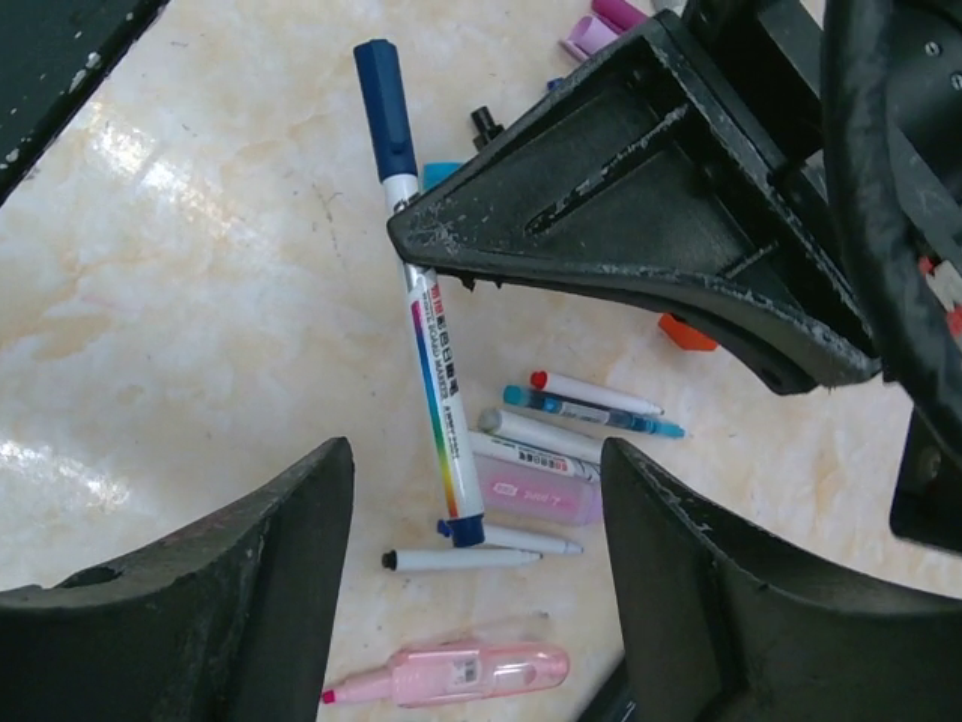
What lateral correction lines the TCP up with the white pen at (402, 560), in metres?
I'd say 0.038 m left.
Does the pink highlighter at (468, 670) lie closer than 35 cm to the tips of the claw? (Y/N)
Y
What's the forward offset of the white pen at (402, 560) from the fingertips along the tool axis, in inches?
1.8 in more.
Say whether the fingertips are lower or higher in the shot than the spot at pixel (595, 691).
In the shot, the fingertips appear higher than the spot at pixel (595, 691).
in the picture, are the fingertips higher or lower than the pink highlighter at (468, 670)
The fingertips are higher in the picture.
